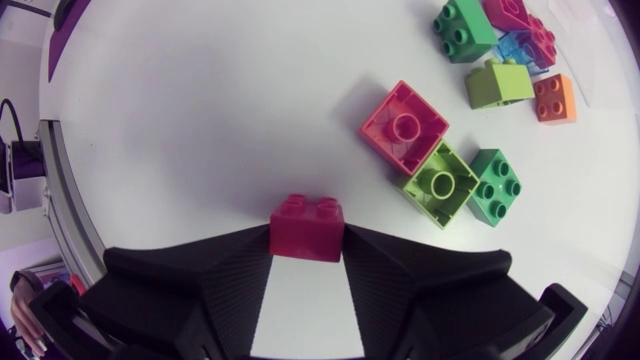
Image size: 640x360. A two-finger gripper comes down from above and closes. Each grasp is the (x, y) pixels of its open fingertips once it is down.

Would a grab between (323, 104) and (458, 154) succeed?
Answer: No

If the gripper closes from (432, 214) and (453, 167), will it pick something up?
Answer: No

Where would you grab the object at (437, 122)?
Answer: [[375, 199], [448, 116]]

